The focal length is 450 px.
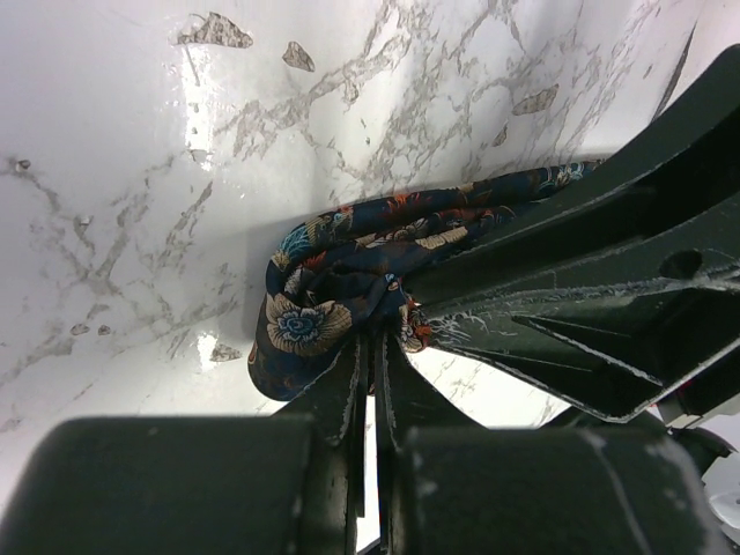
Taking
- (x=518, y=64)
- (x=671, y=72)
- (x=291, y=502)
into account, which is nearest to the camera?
(x=291, y=502)

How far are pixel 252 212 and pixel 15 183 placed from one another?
5.2 centimetres

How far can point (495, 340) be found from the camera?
0.488ft

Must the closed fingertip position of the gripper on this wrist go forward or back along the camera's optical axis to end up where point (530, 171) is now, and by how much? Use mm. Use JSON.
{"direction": "forward", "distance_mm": 44}

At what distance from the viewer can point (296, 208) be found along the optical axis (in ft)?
0.439

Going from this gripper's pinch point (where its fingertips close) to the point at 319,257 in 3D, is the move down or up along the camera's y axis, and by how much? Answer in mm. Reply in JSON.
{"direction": "up", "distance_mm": 25}

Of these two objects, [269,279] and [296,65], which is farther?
[269,279]

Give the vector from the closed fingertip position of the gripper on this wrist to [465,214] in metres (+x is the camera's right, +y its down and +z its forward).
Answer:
(0.034, -0.042, 0.017)

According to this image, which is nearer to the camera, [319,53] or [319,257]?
[319,53]

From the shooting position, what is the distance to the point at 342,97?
0.124 m

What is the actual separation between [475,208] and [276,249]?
0.078m

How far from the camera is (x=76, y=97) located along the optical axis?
88mm

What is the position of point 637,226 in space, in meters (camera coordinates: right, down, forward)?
(0.084, -0.017, 0.145)

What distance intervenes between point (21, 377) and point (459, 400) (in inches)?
8.95

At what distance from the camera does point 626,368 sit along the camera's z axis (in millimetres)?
137

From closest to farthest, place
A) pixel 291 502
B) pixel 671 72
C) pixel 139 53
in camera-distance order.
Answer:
pixel 291 502
pixel 139 53
pixel 671 72

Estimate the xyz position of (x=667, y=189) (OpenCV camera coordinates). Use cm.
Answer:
(8.8, -2.7, 13.6)

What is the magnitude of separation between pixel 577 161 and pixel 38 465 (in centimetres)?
23.5

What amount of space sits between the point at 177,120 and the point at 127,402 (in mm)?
83

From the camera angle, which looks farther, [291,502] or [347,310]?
[347,310]

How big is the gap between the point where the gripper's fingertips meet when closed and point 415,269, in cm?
2.6

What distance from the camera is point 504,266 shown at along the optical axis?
150mm

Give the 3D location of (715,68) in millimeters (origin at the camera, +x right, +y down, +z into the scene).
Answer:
(97, -61, 129)

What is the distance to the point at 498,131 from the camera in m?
0.172

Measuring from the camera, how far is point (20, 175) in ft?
0.291

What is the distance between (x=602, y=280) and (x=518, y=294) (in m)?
0.023

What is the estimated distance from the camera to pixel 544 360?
15.4cm
